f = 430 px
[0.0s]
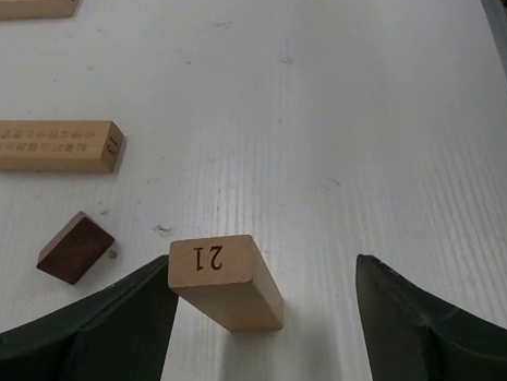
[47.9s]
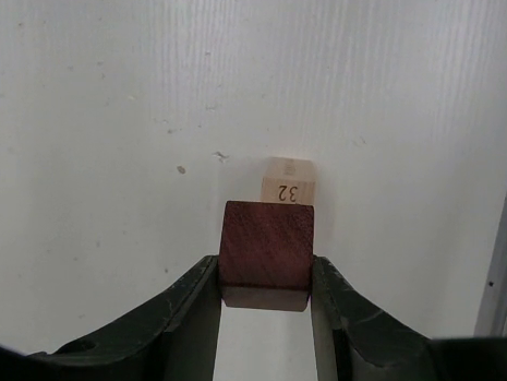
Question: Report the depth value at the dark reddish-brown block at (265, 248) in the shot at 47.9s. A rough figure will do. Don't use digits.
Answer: thirteen centimetres

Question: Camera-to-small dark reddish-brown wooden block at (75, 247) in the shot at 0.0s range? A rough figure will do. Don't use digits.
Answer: twenty centimetres

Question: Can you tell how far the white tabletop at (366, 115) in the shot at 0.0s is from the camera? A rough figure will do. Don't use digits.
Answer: twenty-two centimetres

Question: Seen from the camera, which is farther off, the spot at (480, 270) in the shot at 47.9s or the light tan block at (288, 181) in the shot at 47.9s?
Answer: the spot at (480, 270) in the shot at 47.9s

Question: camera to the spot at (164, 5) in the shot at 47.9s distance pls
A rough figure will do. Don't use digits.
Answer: twenty-six centimetres

